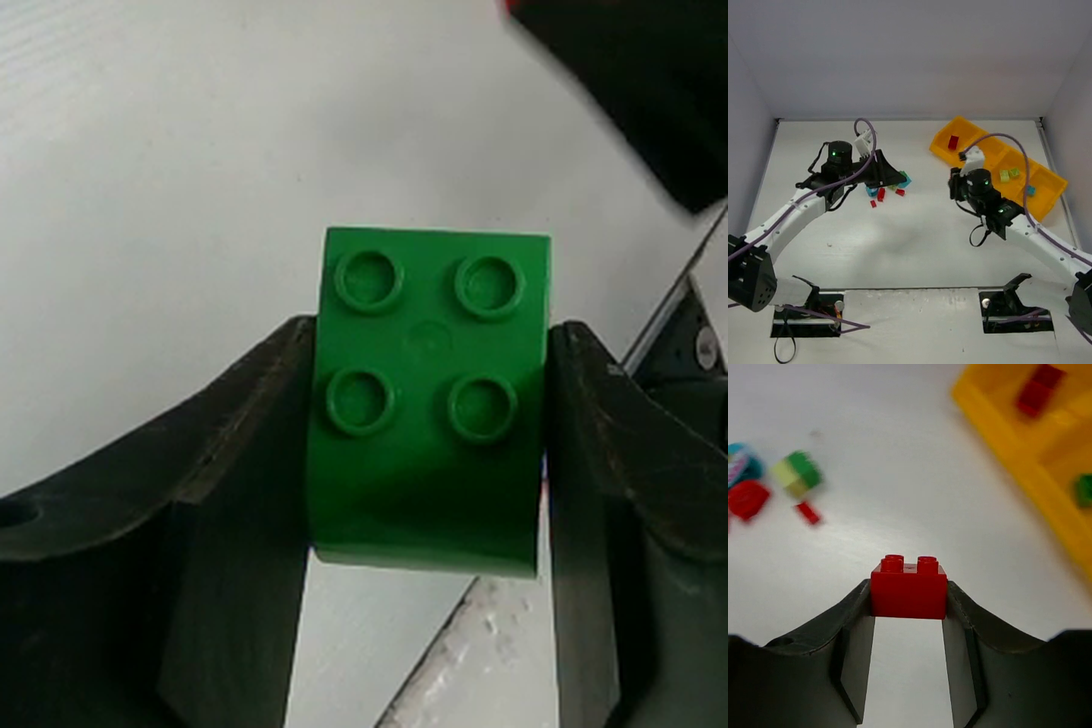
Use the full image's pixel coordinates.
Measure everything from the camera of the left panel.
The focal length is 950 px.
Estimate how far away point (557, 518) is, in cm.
10.9
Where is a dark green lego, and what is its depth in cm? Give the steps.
Pixel: (431, 425)
Opposite edges: (418, 565), (437, 232)
Apparent size = √((437 - 418)² + (565 - 232)²) = 334 px
Actual size ≈ 4.5 cm
Depth = focal length · actual size / apparent size = 950 · 4.5 / 334 = 12.8 cm
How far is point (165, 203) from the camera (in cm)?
35.9
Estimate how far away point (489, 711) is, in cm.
46.9
